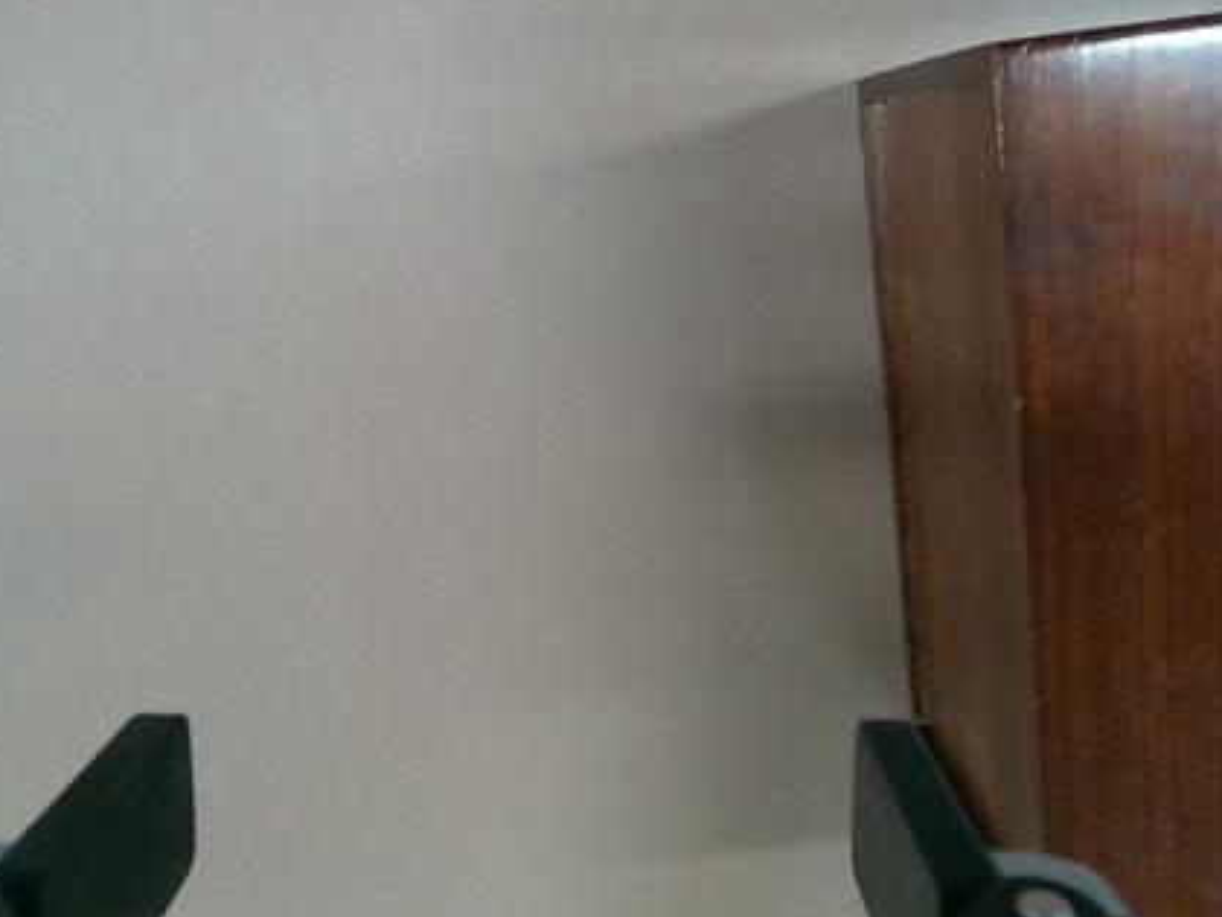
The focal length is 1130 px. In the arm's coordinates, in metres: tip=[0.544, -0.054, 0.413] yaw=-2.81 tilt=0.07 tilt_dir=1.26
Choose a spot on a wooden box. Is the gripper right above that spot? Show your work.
Wooden box: pixel (1197, 260)
Going straight down, the gripper lands at: (608, 357)
Error right in the picture ≈ 0.193 m
Error up in the picture ≈ 0.059 m
Picture right, in the arm's axes = (cos(yaw), sin(yaw)) = (cos(-2.81), sin(-2.81)) = (-0.946, -0.326)
Picture up, in the arm's axes = (-sin(yaw), cos(yaw)) = (0.326, -0.946)
Move = error right × picture right + error up × picture up = 0.193 × (-0.946, -0.326) + 0.059 × (0.326, -0.946) = (-0.163, -0.119) m
Target = tip + move = (0.544, -0.054) + (-0.163, -0.119) = (0.381, -0.173) m
Distance to move = √((-0.163)² + (-0.119)²) = 0.202 m
Lined up (within 0.02 m)? 0.202 ≥ 0.02, so no
